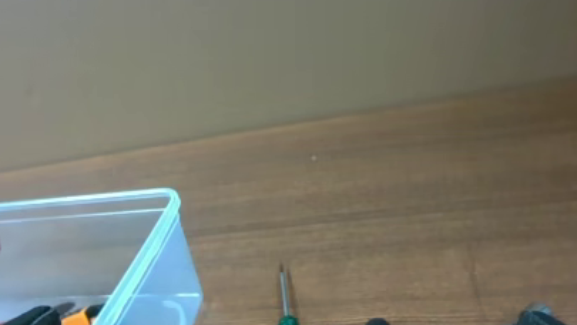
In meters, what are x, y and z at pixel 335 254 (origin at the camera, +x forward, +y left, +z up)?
(0.390, -0.040, -0.078)

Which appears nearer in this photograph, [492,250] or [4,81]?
[492,250]

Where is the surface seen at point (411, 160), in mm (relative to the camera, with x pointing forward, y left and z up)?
(496, -132, 2)

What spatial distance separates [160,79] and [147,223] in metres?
0.329

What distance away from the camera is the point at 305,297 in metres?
0.355

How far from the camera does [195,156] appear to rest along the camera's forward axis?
0.617 m

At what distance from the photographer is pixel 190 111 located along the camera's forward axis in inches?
25.66

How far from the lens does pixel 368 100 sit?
62.2 centimetres

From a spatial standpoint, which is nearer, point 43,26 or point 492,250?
point 492,250

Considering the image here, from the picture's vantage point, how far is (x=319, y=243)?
408mm

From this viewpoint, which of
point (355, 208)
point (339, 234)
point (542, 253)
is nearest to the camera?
point (542, 253)

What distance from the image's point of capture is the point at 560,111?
0.517m

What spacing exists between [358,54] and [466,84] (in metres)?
0.148

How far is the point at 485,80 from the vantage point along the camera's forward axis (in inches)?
23.46

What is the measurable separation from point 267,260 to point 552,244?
0.742ft

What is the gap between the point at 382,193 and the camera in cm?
45.4

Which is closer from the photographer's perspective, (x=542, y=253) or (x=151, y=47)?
(x=542, y=253)

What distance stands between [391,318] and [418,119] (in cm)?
31.7

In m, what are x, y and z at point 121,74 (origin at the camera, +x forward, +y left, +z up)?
(0.632, 0.228, 0.120)

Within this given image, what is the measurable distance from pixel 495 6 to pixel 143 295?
20.00 inches

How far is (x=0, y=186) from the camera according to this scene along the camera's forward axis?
0.672 meters

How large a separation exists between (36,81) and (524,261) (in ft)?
2.099

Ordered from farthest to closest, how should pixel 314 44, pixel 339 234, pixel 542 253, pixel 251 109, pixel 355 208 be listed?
1. pixel 251 109
2. pixel 314 44
3. pixel 355 208
4. pixel 339 234
5. pixel 542 253
